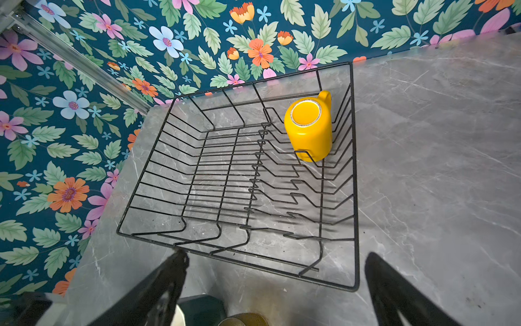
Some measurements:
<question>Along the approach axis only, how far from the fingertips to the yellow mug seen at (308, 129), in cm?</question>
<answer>22 centimeters</answer>
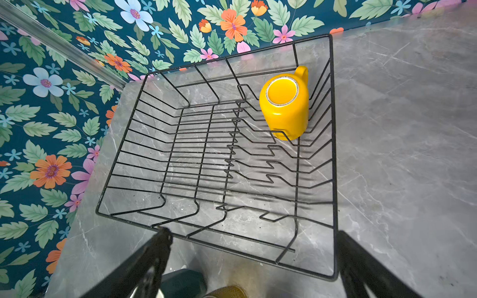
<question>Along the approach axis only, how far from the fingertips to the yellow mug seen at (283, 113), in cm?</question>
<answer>19 centimeters</answer>
